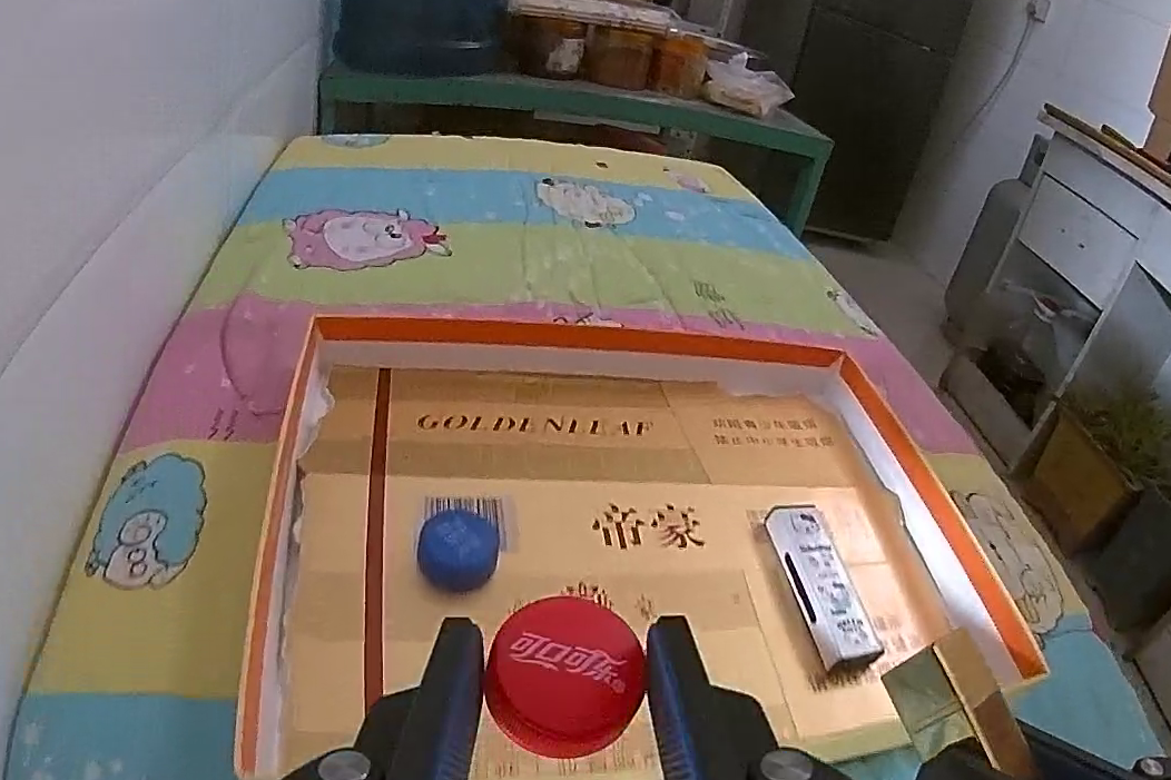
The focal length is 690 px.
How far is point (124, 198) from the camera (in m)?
0.28
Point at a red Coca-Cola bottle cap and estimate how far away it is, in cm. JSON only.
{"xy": [566, 677], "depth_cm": 11.9}
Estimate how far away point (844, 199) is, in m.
2.05
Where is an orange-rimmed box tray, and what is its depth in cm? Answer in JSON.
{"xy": [577, 332], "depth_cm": 35.0}
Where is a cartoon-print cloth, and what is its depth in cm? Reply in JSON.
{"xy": [465, 240], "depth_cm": 47.8}
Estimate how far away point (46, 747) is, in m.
0.17
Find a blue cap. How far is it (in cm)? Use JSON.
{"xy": [456, 549], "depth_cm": 24.5}
